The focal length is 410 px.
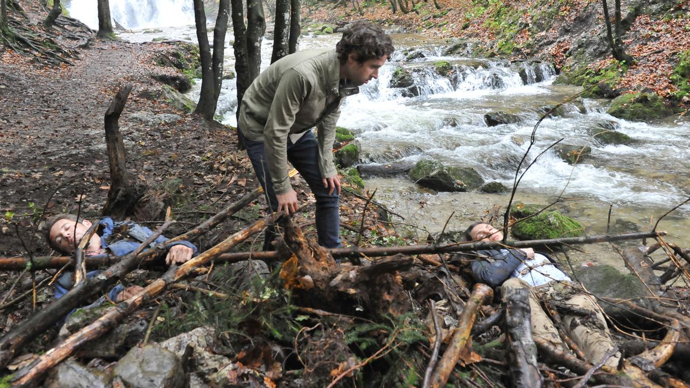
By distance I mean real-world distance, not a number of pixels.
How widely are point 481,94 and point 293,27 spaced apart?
10372mm

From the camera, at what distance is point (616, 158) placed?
9953 mm

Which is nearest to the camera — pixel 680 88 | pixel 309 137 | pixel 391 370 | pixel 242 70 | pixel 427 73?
pixel 391 370

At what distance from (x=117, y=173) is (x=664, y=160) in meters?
11.2

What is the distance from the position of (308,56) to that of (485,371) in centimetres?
216

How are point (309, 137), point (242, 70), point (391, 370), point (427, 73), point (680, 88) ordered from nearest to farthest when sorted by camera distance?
point (391, 370) < point (309, 137) < point (242, 70) < point (680, 88) < point (427, 73)

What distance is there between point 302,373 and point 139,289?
3.98ft

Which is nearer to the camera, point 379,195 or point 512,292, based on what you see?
point 512,292

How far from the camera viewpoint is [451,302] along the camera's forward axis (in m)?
2.69

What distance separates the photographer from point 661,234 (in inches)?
95.7

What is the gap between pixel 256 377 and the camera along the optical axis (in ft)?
6.77

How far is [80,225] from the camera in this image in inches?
122

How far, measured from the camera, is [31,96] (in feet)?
33.1

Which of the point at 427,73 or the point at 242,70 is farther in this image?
the point at 427,73

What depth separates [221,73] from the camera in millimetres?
10172

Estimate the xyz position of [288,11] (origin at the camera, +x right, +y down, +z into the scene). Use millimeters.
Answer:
(-905, -2942, 6566)

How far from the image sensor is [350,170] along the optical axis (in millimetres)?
8562

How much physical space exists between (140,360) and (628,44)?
736 inches

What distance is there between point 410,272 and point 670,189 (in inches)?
324

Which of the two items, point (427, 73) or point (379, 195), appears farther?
point (427, 73)

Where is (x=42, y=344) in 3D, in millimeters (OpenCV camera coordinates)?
(-1793, 889, 2420)

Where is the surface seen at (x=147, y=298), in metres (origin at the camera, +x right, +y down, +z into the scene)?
(-1.12, 0.59, 2.31)

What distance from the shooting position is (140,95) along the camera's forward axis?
1117 centimetres
